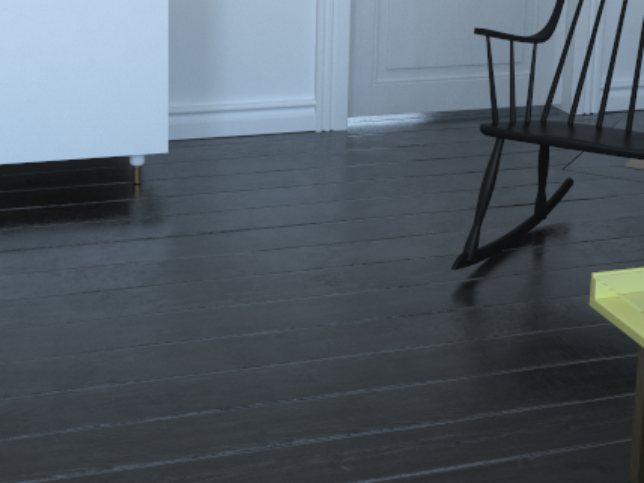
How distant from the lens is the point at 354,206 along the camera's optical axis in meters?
4.06

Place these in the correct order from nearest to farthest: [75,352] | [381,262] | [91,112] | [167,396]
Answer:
[167,396] → [75,352] → [381,262] → [91,112]

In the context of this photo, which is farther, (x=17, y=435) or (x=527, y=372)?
(x=527, y=372)

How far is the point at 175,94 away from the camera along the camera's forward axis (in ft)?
15.3

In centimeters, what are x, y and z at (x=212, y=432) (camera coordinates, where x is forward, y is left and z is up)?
(274, 22, -37)

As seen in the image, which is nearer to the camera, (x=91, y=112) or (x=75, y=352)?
(x=75, y=352)

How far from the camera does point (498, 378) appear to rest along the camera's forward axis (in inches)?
118

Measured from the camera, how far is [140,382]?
2.94 metres

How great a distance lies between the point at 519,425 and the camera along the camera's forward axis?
110 inches

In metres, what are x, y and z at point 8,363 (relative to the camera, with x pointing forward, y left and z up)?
(3.02, 0.69, -0.26)

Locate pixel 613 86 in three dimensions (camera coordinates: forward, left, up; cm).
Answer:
(517, -115, 60)

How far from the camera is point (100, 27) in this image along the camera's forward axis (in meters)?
3.94

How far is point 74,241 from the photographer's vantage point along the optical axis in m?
3.74

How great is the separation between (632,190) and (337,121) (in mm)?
1143

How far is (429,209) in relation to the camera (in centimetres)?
405

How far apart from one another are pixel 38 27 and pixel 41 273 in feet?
2.63

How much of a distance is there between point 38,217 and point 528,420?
1722mm

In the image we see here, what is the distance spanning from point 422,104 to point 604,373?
2.18 m

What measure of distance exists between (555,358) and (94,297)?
1.14 meters

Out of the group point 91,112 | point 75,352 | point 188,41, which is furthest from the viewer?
point 188,41

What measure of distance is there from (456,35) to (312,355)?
2.22 meters

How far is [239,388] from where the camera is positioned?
2.92m
